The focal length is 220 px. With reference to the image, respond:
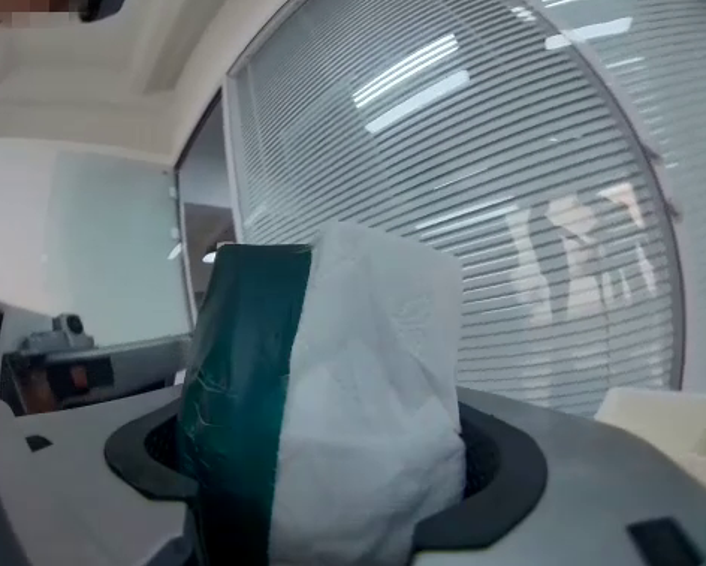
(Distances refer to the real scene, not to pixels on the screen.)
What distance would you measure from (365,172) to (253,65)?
90.3 cm

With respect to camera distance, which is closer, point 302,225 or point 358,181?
point 358,181

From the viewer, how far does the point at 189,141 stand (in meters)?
1.095

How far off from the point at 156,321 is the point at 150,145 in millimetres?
1396

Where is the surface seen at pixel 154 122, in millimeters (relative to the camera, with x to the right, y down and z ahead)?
(-1645, -1376, 1197)

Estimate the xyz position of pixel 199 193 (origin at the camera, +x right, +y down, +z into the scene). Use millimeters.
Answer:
(-1159, -681, 1403)

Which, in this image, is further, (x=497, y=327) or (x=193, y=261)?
(x=193, y=261)

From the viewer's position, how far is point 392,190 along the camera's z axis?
0.481 m

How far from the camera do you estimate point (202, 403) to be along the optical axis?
0.058 metres

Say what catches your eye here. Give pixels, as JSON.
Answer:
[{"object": "packet", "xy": [323, 396]}]

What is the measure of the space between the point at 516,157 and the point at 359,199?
1.125ft

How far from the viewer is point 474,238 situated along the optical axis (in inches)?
15.82

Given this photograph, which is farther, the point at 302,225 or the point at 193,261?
the point at 193,261

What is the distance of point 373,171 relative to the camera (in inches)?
19.69

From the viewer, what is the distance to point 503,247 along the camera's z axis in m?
0.375

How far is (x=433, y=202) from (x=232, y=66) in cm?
124.6

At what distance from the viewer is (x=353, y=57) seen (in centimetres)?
47.6

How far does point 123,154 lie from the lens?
93.1 cm
